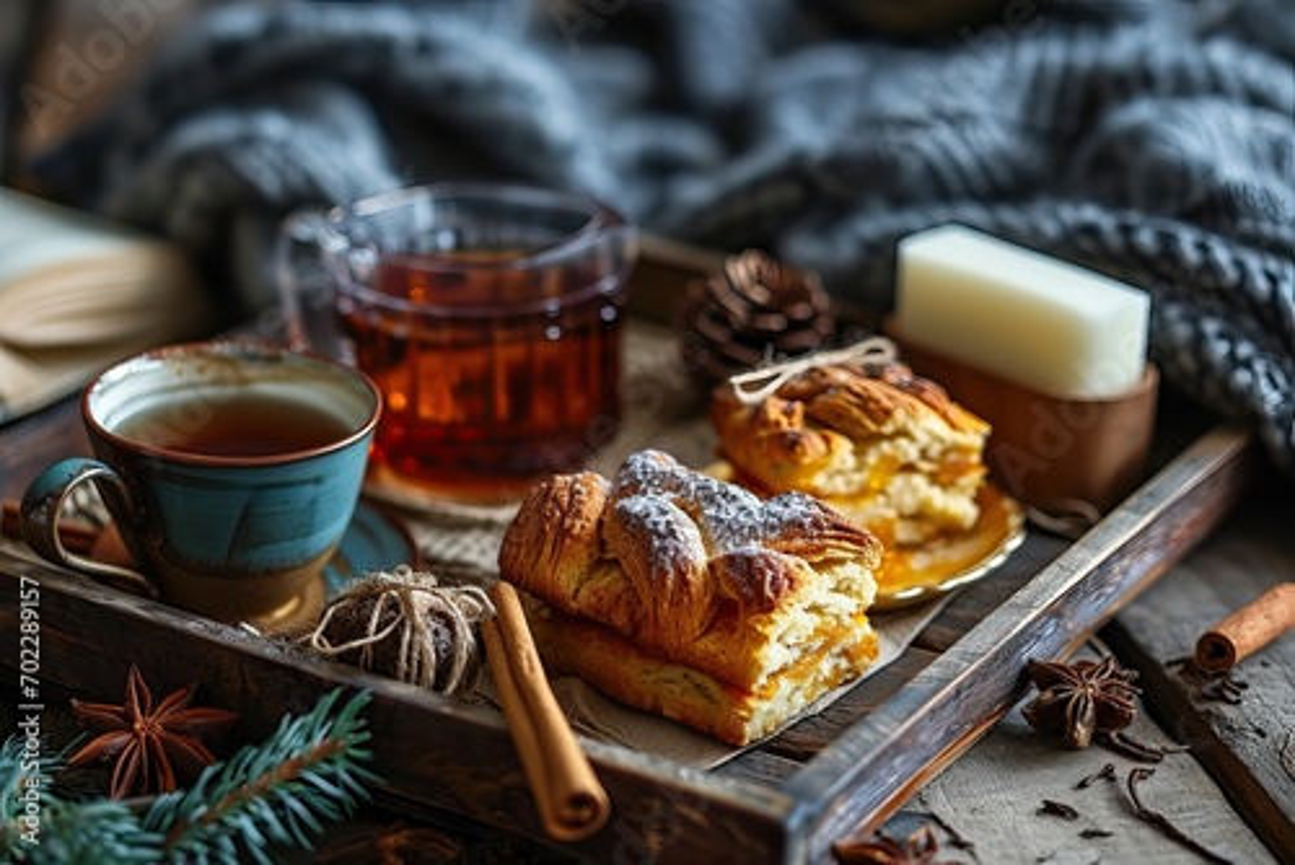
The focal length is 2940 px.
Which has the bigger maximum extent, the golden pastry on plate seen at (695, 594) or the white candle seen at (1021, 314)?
The golden pastry on plate

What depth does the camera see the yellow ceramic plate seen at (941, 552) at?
90.9cm

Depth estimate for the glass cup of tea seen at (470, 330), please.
95.0cm

